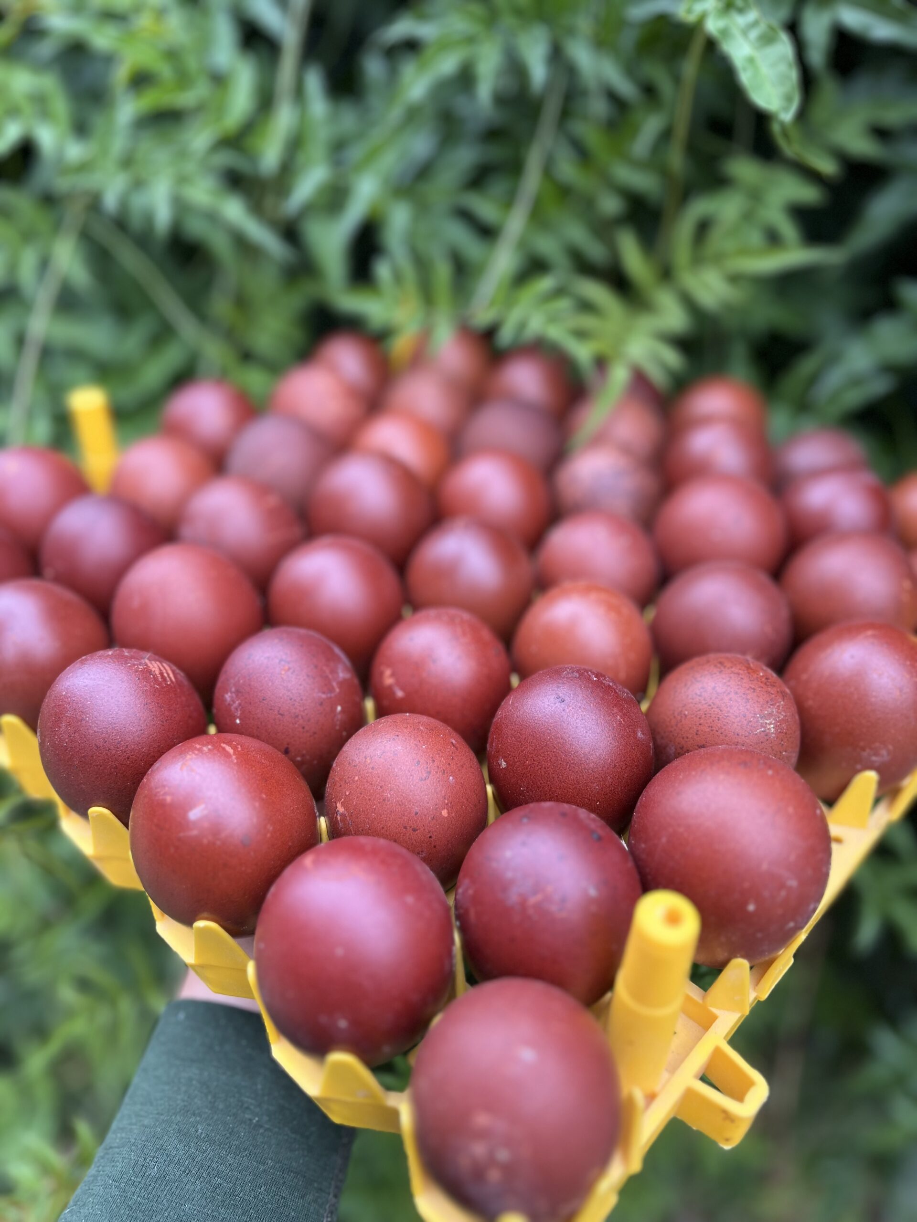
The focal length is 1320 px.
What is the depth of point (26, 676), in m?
0.39
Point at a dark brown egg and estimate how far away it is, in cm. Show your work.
Pixel: (355, 948)
Opposite edges: (345, 1051), (365, 836)
Size in the image = √((365 - 345)² + (1051 - 836)²) = 216 px
Actual size ≈ 4.9 cm
Depth = focal length · actual size / size in the image = 1320 · 4.9 / 216 = 29.9 cm
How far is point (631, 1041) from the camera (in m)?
0.30
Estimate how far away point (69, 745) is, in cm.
35.0
